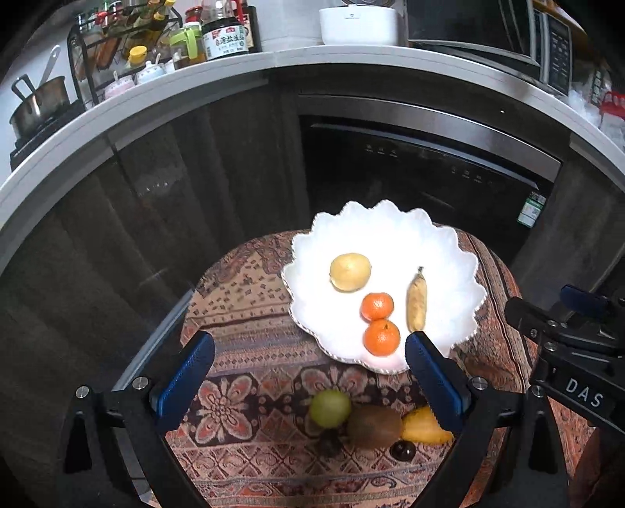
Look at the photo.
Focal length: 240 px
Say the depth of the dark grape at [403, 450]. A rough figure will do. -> The camera is 8 inches from the dark grape at [403, 450].
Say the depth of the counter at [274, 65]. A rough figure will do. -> The camera is 15 inches from the counter at [274, 65].
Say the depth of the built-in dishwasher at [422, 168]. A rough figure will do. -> The camera is 17 inches from the built-in dishwasher at [422, 168].
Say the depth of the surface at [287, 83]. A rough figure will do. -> The camera is 17 inches from the surface at [287, 83].
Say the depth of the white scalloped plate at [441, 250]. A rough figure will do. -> The camera is 14 inches from the white scalloped plate at [441, 250].
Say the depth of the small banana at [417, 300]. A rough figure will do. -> The camera is 12 inches from the small banana at [417, 300].
